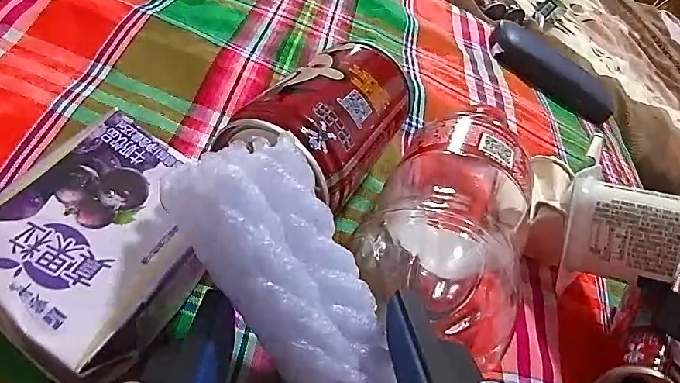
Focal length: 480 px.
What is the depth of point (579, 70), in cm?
41.2
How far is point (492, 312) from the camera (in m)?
0.134
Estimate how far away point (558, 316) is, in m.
0.209
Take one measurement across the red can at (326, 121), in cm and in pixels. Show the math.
Actual size ≈ 4.7 cm
Edges: (276, 83), (377, 160)
Size in pixels = sqrt((377 - 276)^2 + (160 - 83)^2) = 127 px
